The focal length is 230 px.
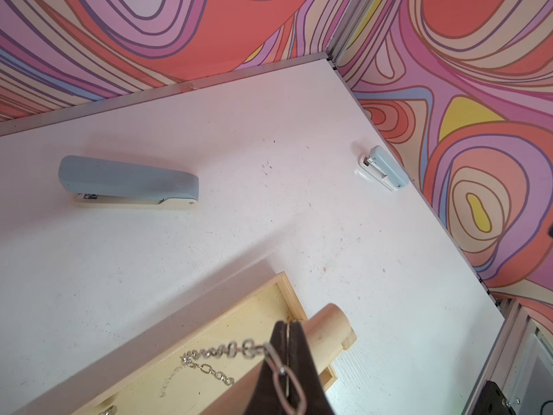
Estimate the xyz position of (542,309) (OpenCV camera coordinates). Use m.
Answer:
(0.589, 0.210, 0.492)

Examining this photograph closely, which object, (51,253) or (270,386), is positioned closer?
(270,386)

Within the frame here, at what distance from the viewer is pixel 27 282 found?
10.93 inches

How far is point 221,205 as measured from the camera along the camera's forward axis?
0.378m

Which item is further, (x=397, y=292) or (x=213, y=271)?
(x=397, y=292)

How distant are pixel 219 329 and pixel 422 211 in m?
0.482

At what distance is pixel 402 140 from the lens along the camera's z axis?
1.929 ft

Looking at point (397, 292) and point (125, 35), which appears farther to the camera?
point (397, 292)

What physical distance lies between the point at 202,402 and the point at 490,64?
0.674m

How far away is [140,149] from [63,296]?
20.3 cm

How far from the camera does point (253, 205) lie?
0.396 metres

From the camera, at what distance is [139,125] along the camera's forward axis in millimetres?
379

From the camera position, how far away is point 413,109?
0.536 meters

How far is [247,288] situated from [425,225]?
16.36 inches

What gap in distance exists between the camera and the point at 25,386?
0.825 ft

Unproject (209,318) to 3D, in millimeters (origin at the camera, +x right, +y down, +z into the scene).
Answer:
(-90, 142, 322)

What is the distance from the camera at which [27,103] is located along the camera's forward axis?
33.6cm

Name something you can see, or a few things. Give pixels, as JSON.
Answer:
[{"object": "silver chain necklace", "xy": [226, 350]}]
